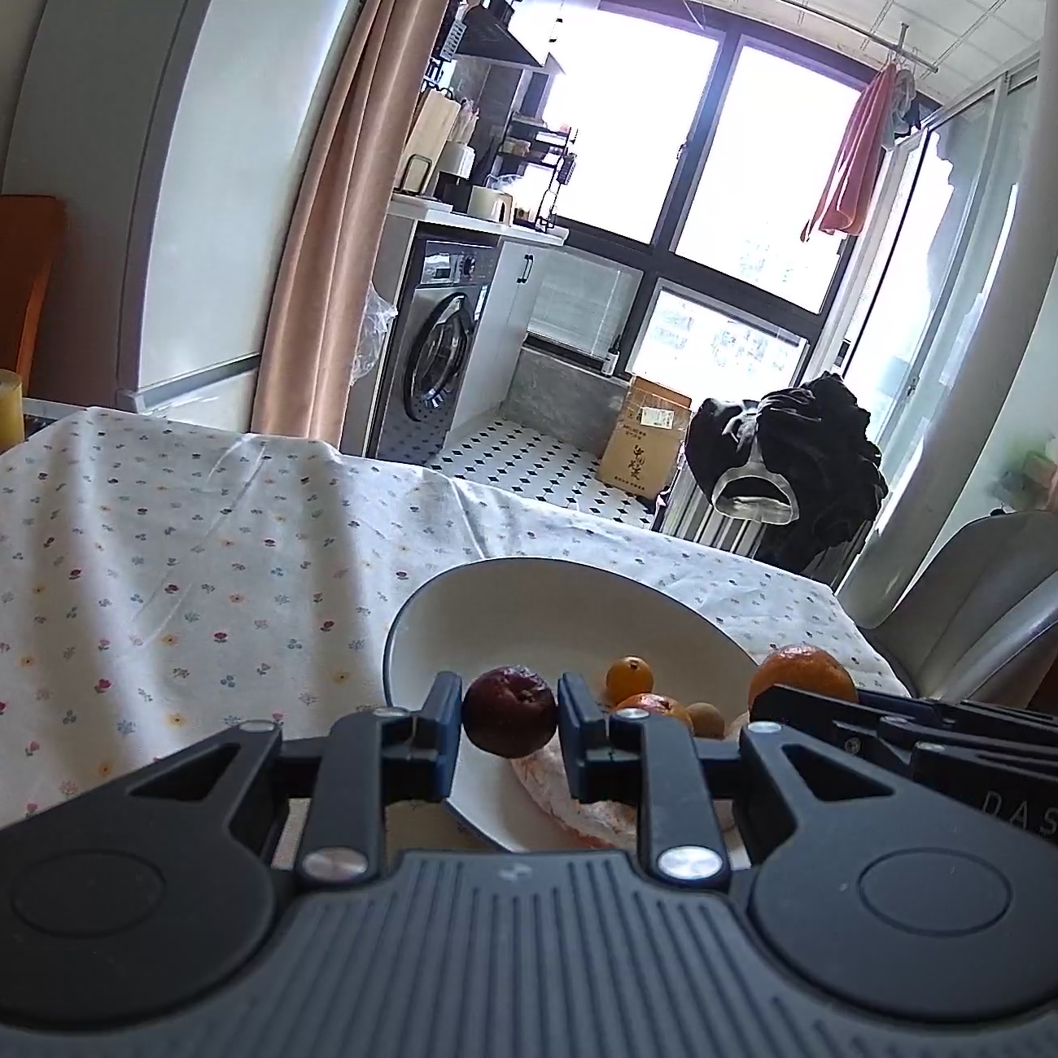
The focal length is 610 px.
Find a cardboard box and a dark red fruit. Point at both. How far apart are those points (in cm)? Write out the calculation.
Cardboard box: at (639, 461), depth ≈ 245.9 cm
Dark red fruit: at (508, 714), depth ≈ 13.1 cm
Offset in the image plane ≈ 64.6 cm
Depth offset = 245.9 − 13.1 = 232.8 cm
Distance = √(offset in the image plane² + depth offset²) = √(64.6² + 232.8²) = 241.6 cm
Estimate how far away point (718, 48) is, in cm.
194.4
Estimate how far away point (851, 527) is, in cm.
107.3
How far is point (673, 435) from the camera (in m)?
2.370
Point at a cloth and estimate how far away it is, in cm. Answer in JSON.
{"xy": [128, 585], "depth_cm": 27.0}
